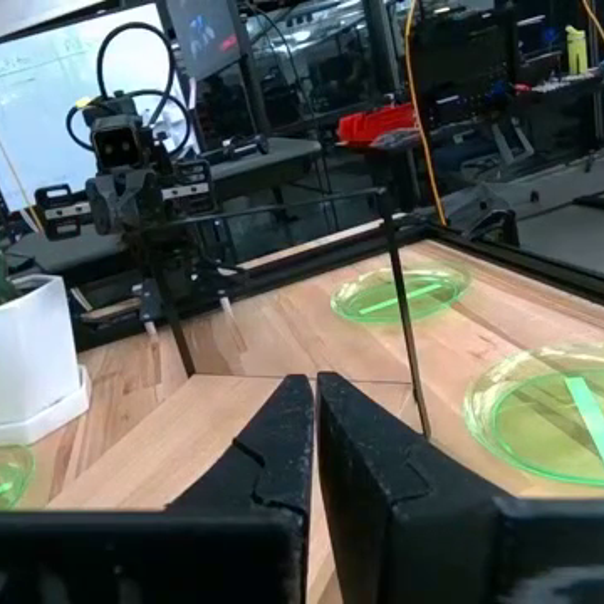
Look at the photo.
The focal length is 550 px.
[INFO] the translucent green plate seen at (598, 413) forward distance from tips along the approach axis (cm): 21.6
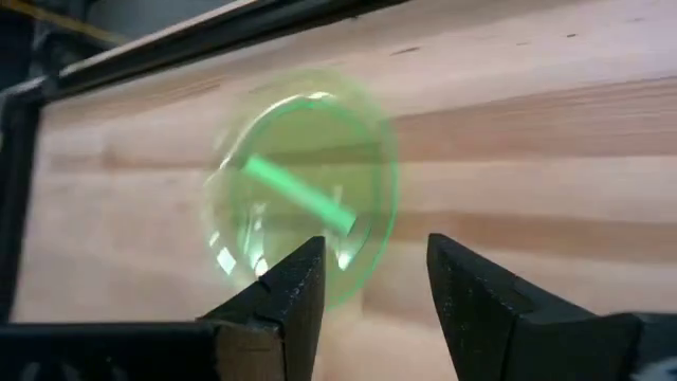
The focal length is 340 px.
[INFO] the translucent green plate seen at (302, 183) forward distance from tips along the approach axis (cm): 12.0
